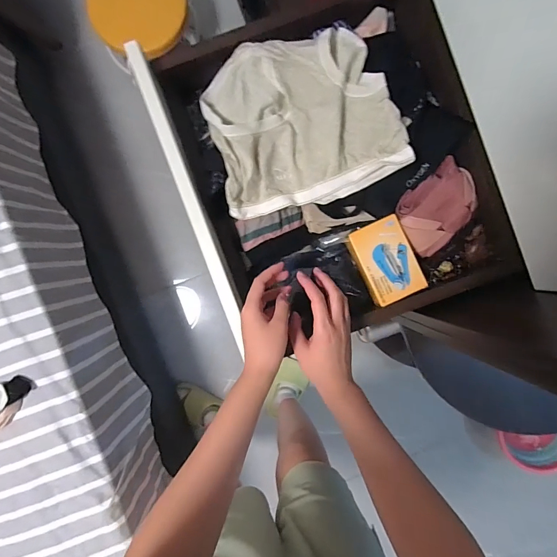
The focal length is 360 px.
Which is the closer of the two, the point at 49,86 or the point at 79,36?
the point at 49,86

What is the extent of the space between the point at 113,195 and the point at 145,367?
539 millimetres

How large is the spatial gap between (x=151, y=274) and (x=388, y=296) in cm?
88.8

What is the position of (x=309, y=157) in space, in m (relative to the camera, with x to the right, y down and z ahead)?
(0.041, -0.163, 0.487)

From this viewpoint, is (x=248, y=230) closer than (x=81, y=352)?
Yes

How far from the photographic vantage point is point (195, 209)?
0.479 m

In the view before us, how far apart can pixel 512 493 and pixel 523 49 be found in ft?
4.883

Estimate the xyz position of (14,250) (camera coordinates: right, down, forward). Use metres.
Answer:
(-0.505, -0.053, 0.694)

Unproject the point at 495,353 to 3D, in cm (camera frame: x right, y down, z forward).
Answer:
(30.7, 10.6, 51.4)

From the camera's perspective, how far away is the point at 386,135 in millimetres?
479

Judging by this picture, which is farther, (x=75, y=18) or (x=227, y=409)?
(x=75, y=18)

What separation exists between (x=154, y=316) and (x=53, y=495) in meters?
0.542

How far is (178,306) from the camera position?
1220 millimetres

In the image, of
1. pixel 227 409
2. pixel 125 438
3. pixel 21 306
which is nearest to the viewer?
pixel 227 409

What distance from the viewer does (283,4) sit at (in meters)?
1.099

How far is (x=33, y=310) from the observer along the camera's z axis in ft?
2.293

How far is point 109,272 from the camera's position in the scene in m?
1.084

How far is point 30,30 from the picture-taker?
104.6 centimetres

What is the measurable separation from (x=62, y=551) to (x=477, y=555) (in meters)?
0.785

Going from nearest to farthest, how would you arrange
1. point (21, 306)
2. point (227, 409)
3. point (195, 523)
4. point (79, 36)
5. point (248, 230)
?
1. point (195, 523)
2. point (227, 409)
3. point (248, 230)
4. point (21, 306)
5. point (79, 36)

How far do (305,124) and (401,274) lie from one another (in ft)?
0.805

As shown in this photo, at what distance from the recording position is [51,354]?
0.704 metres

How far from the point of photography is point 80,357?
0.751 metres
